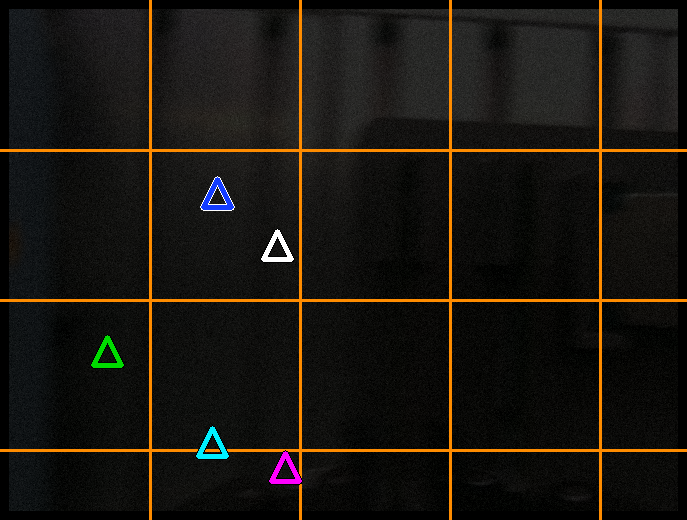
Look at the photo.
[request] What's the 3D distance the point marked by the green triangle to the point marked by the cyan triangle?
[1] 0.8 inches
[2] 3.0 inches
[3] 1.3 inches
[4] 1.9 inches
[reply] [4] 1.9 inches
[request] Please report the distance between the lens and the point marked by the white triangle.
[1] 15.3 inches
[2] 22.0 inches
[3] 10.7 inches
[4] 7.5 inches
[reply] [4] 7.5 inches
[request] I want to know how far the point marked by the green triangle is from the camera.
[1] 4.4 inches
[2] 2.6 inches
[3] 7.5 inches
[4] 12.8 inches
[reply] [3] 7.5 inches
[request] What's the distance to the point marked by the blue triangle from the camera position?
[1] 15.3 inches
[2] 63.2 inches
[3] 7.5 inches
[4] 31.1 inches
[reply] [3] 7.5 inches
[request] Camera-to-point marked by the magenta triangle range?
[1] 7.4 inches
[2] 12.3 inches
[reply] [1] 7.4 inches
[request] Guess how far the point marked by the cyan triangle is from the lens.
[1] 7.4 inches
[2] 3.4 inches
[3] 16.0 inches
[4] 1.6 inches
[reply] [1] 7.4 inches
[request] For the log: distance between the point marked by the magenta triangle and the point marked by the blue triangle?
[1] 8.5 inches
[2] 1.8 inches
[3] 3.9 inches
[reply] [3] 3.9 inches
